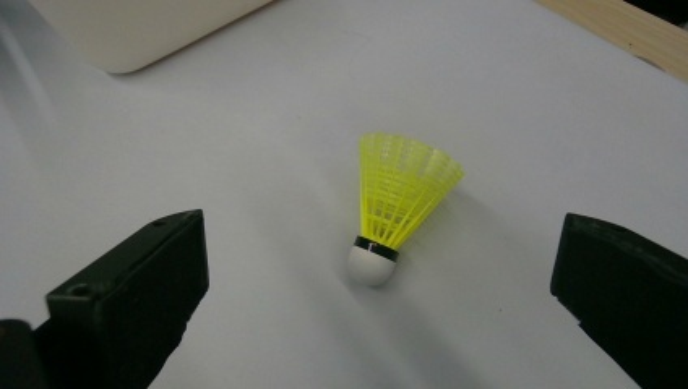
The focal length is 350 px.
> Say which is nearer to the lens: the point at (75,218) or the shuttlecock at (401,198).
shuttlecock at (401,198)
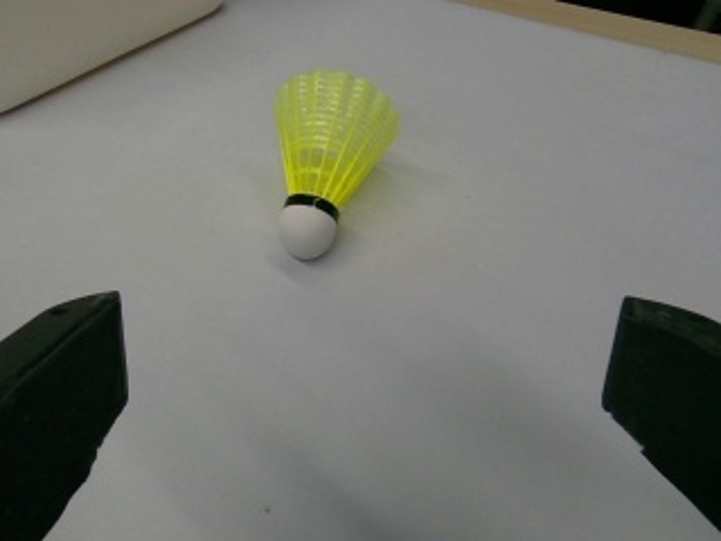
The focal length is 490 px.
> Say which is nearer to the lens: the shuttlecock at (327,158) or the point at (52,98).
shuttlecock at (327,158)
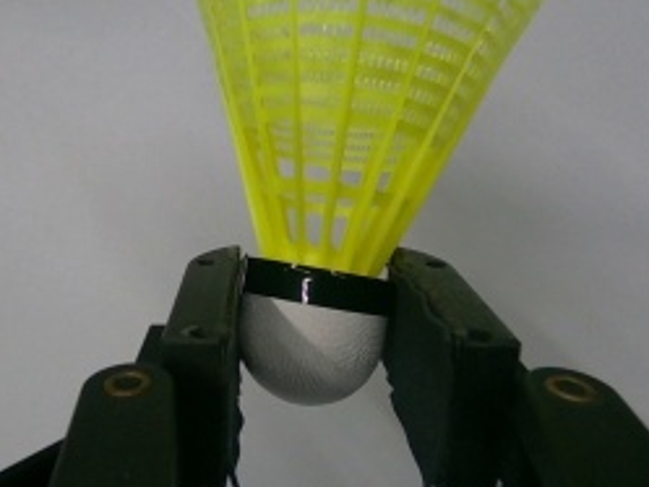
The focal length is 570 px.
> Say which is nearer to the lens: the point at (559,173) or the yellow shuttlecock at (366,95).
yellow shuttlecock at (366,95)
